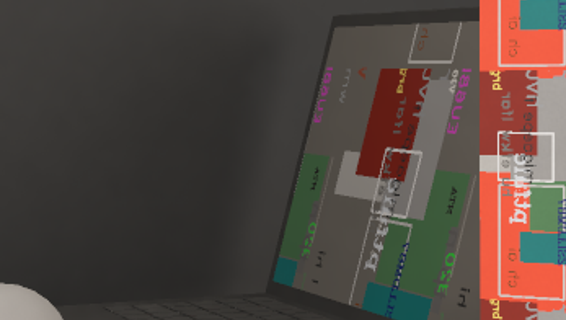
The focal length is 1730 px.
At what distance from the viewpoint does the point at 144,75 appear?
1.154m

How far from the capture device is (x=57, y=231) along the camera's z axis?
1128 mm

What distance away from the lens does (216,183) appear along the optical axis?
1185mm

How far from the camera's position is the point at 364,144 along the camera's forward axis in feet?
3.555

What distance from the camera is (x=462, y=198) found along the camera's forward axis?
3.138 feet

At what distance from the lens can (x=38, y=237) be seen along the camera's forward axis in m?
1.122
